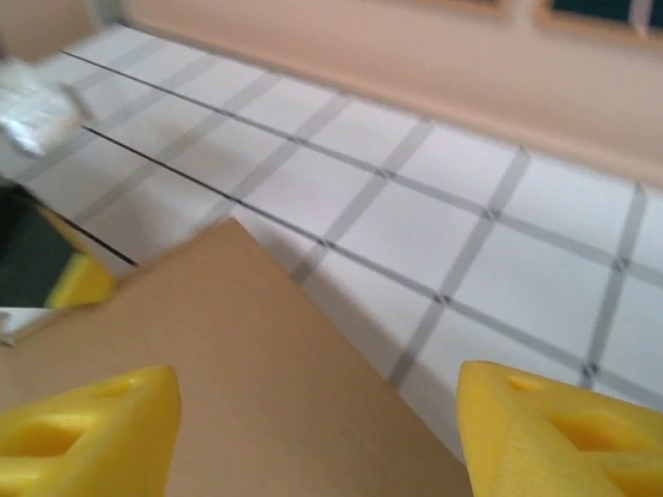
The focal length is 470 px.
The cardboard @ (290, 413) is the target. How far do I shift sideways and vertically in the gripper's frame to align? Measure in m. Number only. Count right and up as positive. [-0.011, -0.129]
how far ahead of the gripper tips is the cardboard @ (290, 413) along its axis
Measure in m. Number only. 0.105
